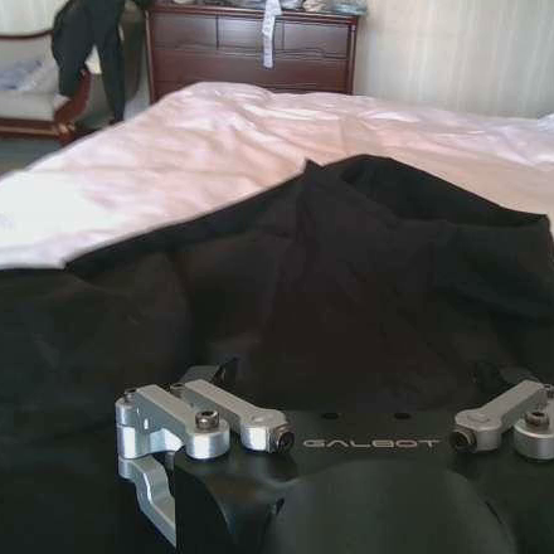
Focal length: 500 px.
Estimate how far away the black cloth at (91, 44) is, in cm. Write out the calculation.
Actual size ~ 36.8 cm
Edges: (53, 35), (122, 52)
Apparent size = sqrt((122 - 53)**2 + (52 - 35)**2) = 71 px
Depth = focal length * actual size / apparent size = 500 * 36.8 / 71 = 259.2 cm
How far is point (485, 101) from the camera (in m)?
3.344
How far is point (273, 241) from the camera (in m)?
0.315
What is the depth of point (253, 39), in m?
2.715
